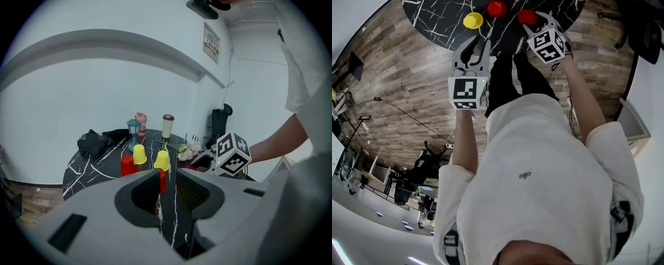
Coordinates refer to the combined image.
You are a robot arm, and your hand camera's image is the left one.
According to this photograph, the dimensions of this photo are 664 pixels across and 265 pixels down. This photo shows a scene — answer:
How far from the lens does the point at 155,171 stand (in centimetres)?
10.0

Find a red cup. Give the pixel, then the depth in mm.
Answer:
(162,181), 230 mm

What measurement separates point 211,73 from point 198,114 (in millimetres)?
597

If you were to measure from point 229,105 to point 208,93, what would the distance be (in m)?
0.576

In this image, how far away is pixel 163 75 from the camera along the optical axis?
67.6 cm

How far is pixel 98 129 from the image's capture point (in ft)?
1.790

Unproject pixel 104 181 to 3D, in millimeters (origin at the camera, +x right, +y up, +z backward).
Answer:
(-244, -197, -224)

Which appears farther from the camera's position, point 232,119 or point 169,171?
point 232,119

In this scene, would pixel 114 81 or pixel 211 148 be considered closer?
pixel 211 148

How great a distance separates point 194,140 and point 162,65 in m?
1.052

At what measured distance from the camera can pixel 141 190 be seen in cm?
6.7

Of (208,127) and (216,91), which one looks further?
(208,127)

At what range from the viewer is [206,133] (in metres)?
1.405

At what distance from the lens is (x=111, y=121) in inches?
23.39

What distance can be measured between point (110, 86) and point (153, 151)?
23.34 inches

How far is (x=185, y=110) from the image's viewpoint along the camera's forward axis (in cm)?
103.1

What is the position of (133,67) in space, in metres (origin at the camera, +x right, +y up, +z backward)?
(-0.283, 0.527, -0.511)

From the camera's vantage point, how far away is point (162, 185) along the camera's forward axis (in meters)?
0.236
